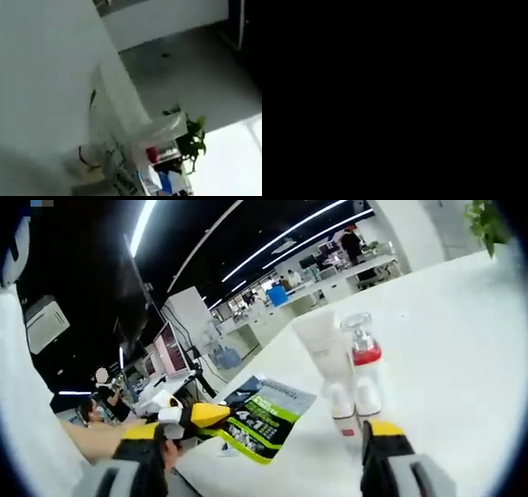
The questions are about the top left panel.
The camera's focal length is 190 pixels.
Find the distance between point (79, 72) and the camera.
Point (79, 72) sits 45.7 centimetres from the camera.

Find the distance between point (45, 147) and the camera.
Point (45, 147) sits 22.7 centimetres from the camera.

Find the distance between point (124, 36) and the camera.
Point (124, 36) sits 288.3 centimetres from the camera.

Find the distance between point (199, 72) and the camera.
Point (199, 72) sits 292.5 centimetres from the camera.

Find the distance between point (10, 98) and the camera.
Point (10, 98) sits 19.4 centimetres from the camera.

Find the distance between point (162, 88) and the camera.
Point (162, 88) sits 297.2 centimetres from the camera.

